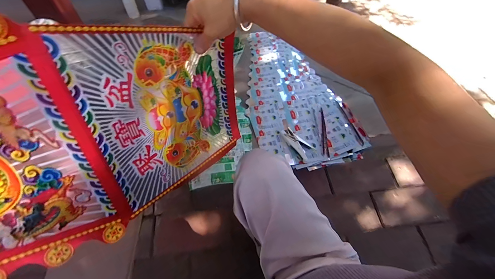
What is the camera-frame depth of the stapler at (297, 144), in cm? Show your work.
Edges: (281, 132), (307, 161)
Real span parallel to the image plane ≈ 16.3 cm
Span in the image = √((307 - 281)² + (161 - 132)²) = 39 px
Focal length ≈ 220 px
Depth = focal length × real span / span in the image = 220 × 16.3 / 39 = 91.9 cm
